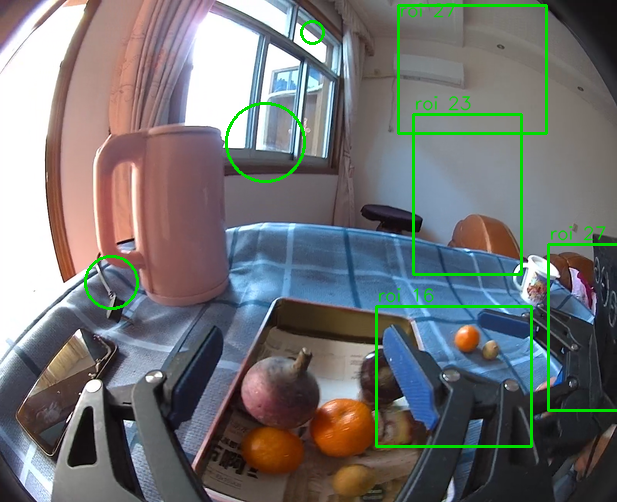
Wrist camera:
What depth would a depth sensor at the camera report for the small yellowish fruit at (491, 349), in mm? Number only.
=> 216
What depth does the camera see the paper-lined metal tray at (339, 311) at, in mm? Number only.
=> 240
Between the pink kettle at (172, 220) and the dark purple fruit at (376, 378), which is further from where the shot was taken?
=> pink kettle
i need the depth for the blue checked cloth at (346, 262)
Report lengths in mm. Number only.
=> 400
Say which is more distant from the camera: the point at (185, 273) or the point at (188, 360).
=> point at (185, 273)
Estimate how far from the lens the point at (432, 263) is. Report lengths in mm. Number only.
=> 419
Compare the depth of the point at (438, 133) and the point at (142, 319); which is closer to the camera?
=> point at (142, 319)
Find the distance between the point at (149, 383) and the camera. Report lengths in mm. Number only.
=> 66
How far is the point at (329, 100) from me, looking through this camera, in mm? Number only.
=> 1940
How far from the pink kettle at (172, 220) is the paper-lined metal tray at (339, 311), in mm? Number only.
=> 219
